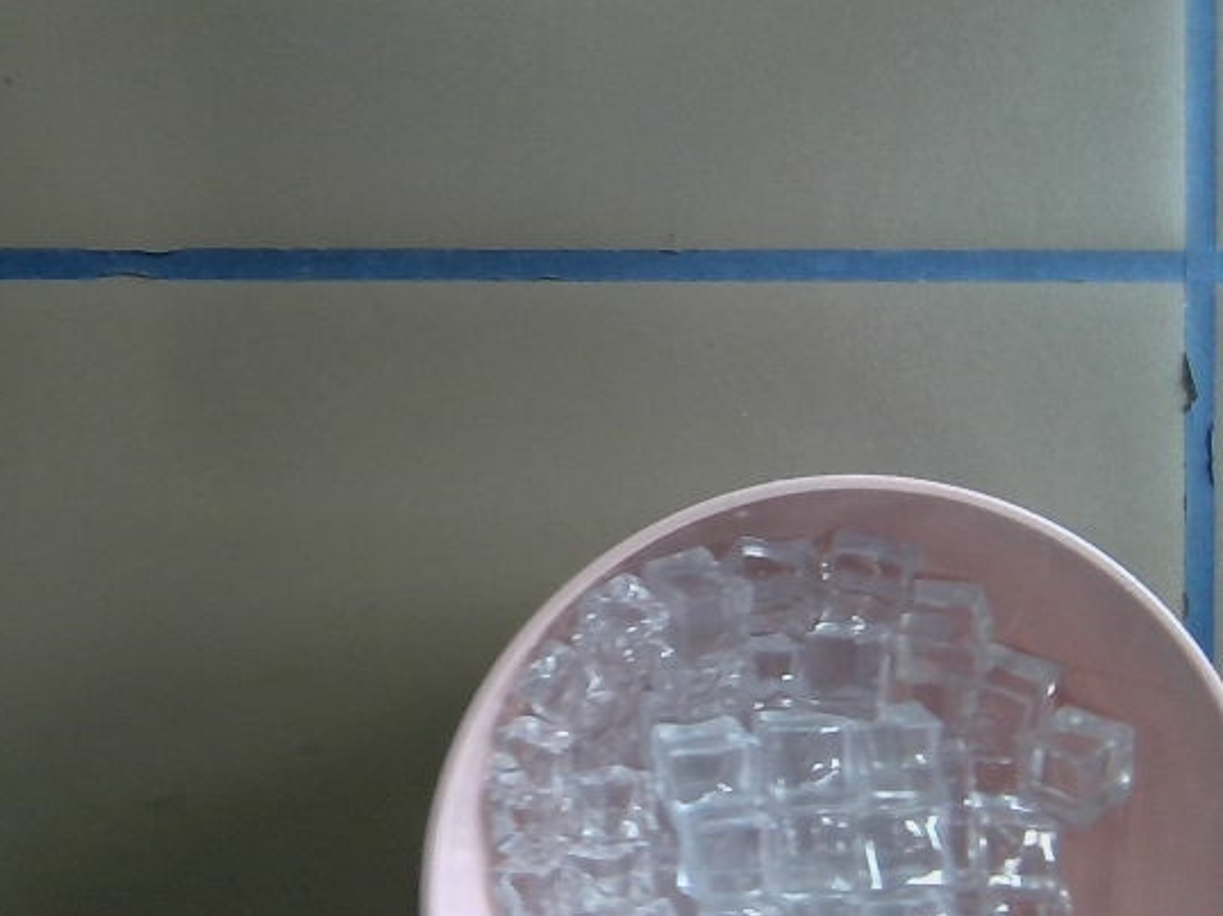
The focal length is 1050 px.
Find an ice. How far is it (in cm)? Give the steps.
Pixel: (1078, 769)
Opposite edges: (1063, 818), (1099, 718)
Span in pixels = √((1099 - 1063)² + (818 - 718)²) = 106 px
Physical span ≈ 3.0 cm
Distance = focal length · physical span / span in pixels = 1050 · 3.0 / 106 = 29.7 cm
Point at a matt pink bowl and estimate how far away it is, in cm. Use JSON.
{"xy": [1144, 871], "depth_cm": 27.9}
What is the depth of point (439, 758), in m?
0.343
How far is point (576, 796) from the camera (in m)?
0.294
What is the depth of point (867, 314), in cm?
34.3
